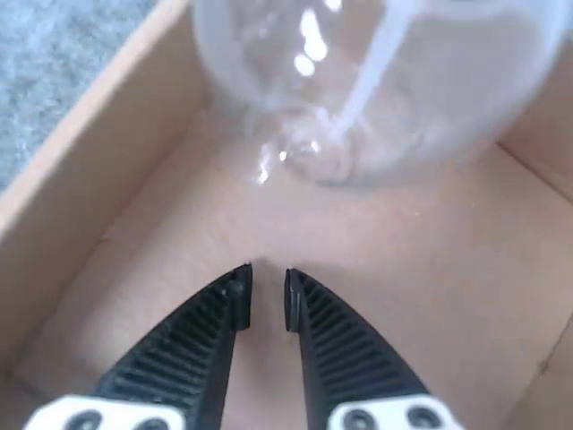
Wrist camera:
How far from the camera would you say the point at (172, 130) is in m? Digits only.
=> 0.157
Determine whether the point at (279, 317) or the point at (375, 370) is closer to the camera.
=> point at (375, 370)
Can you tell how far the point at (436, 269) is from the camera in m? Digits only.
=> 0.163
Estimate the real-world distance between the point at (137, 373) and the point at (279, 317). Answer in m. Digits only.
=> 0.076
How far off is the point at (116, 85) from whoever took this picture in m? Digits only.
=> 0.114
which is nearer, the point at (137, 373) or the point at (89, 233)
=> point at (137, 373)
